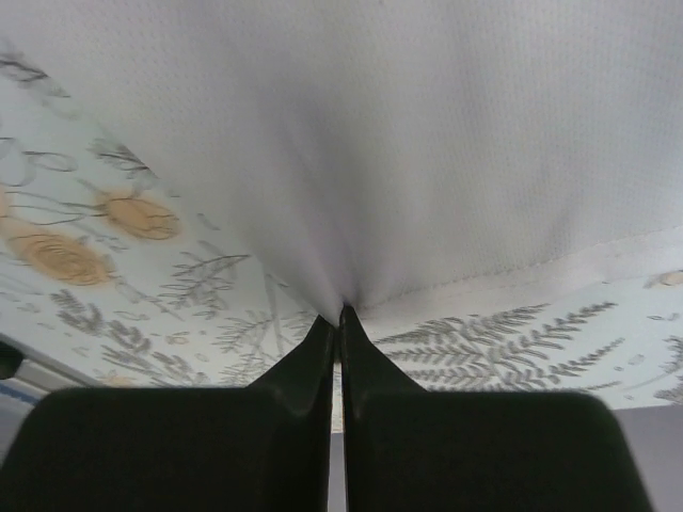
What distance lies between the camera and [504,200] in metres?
0.106

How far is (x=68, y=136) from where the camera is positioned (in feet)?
0.318

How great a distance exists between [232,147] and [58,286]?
0.098m

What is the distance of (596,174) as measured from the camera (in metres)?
0.099

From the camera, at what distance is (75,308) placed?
0.159 meters

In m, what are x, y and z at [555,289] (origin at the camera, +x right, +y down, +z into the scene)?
(0.068, 0.009, 0.134)

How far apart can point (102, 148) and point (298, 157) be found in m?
0.047

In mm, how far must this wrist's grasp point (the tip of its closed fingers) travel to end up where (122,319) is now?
86

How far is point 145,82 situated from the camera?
0.275 feet

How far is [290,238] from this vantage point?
119 millimetres

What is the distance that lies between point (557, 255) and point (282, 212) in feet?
0.263

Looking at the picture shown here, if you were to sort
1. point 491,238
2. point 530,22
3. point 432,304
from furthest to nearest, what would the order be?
point 432,304
point 491,238
point 530,22

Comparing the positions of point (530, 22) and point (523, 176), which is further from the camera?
point (523, 176)

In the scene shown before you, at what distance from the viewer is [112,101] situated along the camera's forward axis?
0.088 metres

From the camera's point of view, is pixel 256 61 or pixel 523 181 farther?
pixel 523 181

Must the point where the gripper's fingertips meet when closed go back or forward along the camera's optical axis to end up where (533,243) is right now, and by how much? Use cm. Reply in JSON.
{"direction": "back", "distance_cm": 3.1}

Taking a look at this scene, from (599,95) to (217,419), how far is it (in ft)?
0.305

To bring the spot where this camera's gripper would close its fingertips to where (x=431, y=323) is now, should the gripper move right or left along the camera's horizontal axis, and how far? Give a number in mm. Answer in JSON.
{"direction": "right", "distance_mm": 35}

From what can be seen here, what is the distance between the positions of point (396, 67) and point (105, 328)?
0.502 feet

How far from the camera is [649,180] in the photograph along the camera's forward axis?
9.9 centimetres

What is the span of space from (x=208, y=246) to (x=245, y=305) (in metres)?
0.033

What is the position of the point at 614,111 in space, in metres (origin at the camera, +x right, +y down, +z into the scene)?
(0.057, -0.031, 0.087)

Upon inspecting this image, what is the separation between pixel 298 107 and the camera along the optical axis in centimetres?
8.9

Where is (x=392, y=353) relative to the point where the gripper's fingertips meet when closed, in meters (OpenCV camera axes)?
(0.022, 0.020, 0.027)

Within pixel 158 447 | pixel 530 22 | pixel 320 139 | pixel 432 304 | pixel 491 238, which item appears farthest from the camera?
pixel 432 304

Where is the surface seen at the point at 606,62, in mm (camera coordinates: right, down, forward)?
(51, -38, 79)
